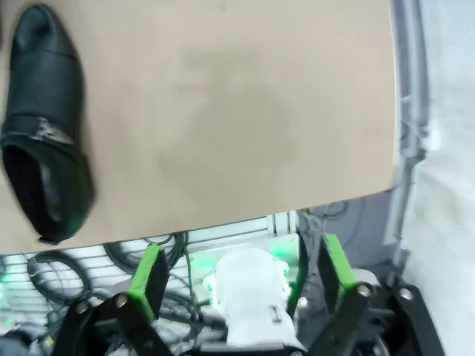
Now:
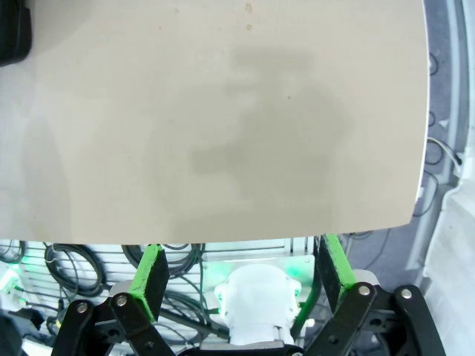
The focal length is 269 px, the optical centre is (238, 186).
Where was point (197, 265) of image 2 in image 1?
[183, 257]
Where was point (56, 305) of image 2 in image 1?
[45, 321]
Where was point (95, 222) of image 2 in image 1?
hidden
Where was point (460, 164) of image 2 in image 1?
[425, 137]
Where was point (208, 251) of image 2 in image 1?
[192, 242]
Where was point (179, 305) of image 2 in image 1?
[169, 302]
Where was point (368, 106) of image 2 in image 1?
[339, 80]
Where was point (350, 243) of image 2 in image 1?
[325, 224]
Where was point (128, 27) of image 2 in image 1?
[102, 20]
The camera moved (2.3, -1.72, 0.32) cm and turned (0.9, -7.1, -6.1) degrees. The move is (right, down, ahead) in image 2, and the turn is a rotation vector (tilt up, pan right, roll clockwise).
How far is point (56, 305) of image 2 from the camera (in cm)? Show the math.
Match in image 1: (45, 321)
Lens distortion: too large to triangulate
Depth: about 64.7 cm
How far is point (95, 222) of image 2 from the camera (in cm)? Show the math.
Match in image 1: hidden, so can't triangulate
Depth: about 35.3 cm
